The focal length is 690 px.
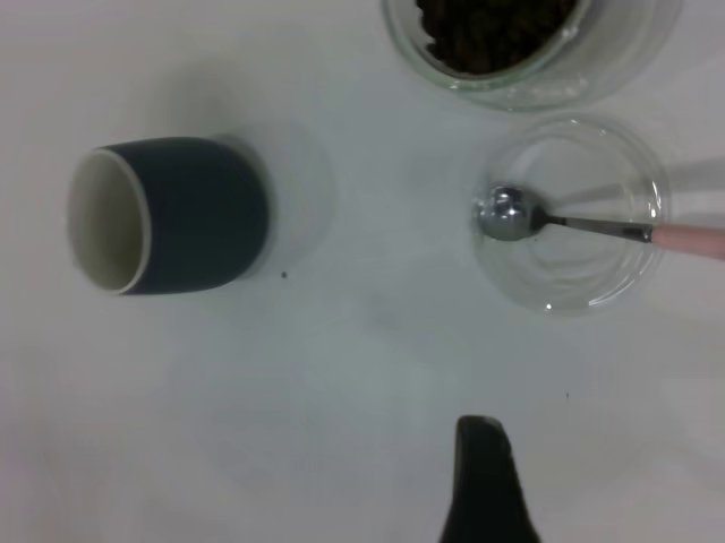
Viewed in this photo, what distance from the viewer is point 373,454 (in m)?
0.404

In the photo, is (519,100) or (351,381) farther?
(351,381)

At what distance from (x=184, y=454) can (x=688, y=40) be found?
0.417 meters

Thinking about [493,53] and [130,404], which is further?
[130,404]

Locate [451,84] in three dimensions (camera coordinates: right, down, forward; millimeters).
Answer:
(36, -75, 266)

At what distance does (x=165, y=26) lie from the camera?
0.459 metres

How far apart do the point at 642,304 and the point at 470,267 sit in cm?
8.3

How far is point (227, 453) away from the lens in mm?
483

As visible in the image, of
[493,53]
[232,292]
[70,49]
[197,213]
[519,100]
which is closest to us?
[493,53]

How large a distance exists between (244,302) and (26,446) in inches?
13.74

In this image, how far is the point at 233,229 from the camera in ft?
1.297

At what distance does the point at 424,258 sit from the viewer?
1.195 feet

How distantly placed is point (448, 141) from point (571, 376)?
12.9 cm

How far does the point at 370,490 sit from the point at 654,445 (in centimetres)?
16.8

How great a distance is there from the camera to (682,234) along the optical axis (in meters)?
0.283

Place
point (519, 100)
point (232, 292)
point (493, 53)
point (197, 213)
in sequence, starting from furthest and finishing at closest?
point (232, 292) > point (197, 213) > point (519, 100) > point (493, 53)

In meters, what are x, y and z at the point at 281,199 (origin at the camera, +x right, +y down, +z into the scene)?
(-0.046, -0.048, 0.418)

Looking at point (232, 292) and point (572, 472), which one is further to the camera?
point (232, 292)

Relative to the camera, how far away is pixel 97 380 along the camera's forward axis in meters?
0.566

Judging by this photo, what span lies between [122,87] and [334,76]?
0.190 metres

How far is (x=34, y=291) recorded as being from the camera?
605mm

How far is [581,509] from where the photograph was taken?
0.330 meters

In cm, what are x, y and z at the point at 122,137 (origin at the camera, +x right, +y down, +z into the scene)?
(-16.8, -10.1, 50.0)
